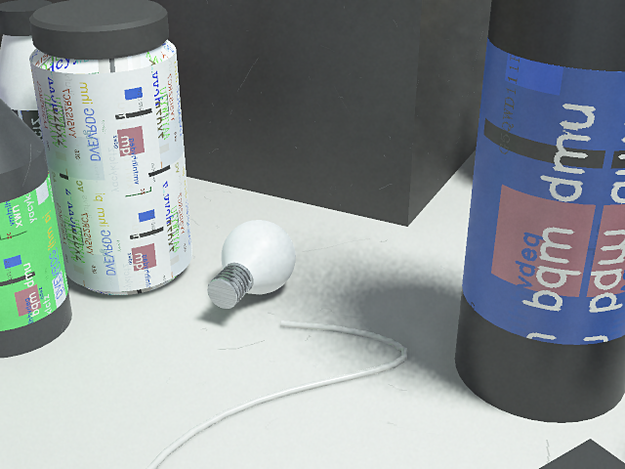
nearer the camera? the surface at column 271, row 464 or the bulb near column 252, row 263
The surface at column 271, row 464

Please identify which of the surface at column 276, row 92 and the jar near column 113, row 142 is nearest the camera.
The jar near column 113, row 142

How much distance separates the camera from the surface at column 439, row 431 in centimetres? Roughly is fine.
33 centimetres

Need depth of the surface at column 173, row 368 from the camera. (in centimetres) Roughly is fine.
37 centimetres

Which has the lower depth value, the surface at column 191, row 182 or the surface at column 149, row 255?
The surface at column 149, row 255

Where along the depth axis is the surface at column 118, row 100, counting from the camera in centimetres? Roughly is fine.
37 centimetres

